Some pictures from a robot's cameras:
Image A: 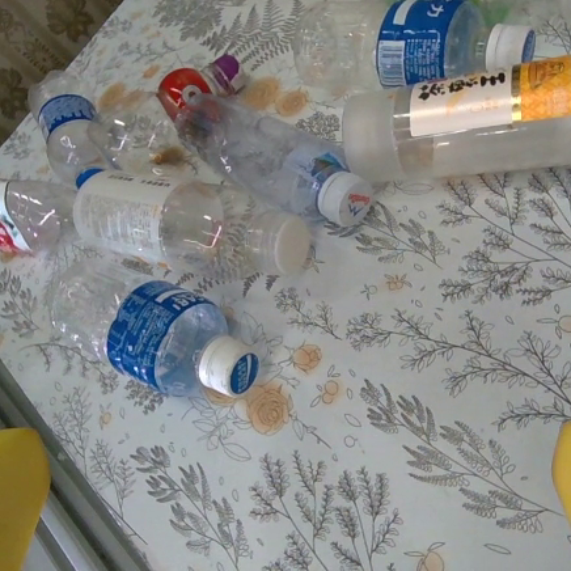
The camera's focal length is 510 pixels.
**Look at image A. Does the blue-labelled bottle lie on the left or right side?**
Left.

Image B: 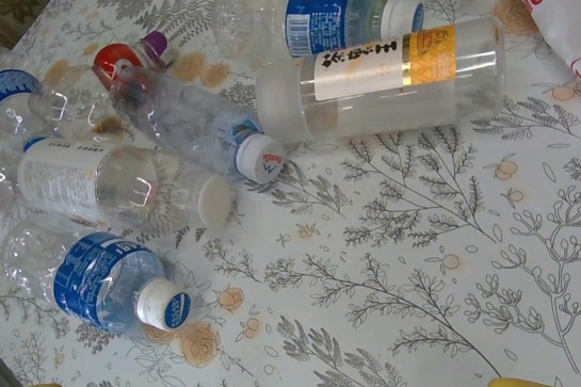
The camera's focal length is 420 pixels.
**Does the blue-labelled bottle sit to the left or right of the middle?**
Left.

